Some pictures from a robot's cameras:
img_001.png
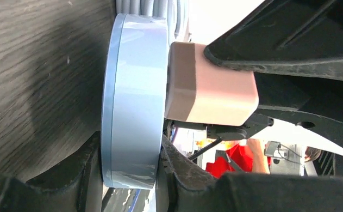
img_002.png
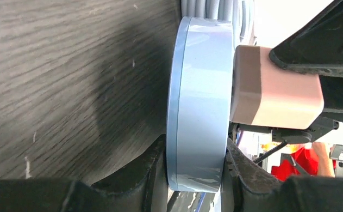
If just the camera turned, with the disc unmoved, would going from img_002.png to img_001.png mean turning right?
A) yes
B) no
A) yes
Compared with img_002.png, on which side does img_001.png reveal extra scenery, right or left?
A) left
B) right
B) right
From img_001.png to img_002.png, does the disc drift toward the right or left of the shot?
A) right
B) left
A) right
